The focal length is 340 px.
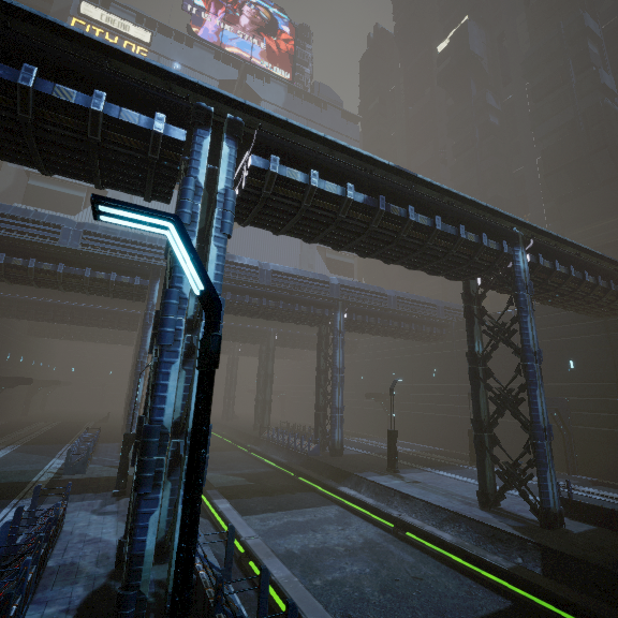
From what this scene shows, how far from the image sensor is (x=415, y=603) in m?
9.81

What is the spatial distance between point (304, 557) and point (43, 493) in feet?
37.0

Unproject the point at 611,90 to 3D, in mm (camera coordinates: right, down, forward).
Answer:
(31924, -23146, 35866)

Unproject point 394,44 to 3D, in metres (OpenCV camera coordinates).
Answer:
(19.51, -60.73, 77.48)

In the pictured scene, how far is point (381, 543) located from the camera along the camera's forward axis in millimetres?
13707

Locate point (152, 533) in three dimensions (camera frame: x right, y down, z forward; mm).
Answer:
(-3128, 4486, 6962)

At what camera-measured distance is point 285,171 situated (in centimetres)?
1025

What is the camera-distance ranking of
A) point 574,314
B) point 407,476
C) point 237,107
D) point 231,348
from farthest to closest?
point 231,348, point 574,314, point 407,476, point 237,107

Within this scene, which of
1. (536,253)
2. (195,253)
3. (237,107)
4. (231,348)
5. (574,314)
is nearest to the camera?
(195,253)

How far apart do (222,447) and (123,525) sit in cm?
2428

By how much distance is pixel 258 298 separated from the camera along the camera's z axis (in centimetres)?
2522

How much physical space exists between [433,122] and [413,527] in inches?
2603

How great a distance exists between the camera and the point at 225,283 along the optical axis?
24028 mm

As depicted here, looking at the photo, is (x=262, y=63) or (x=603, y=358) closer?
(x=603, y=358)

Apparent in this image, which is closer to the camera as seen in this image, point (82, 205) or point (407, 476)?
point (407, 476)

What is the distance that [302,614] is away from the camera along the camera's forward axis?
7.93 m

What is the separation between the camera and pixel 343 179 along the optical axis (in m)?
11.3

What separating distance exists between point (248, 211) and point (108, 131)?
13.9 feet

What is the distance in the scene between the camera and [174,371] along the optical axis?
304 inches

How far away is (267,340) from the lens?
134ft

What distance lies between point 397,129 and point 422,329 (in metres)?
56.6

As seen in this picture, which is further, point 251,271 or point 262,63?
point 262,63

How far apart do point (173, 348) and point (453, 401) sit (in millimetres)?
30619
